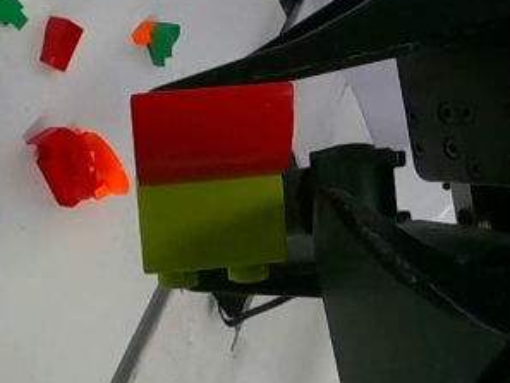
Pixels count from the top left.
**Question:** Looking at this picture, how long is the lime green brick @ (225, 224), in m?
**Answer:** 0.032 meters

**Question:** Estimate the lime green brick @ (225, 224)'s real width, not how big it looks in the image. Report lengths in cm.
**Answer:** 1.9 centimeters

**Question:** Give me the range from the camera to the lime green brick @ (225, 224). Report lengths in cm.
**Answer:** 14.6 centimeters

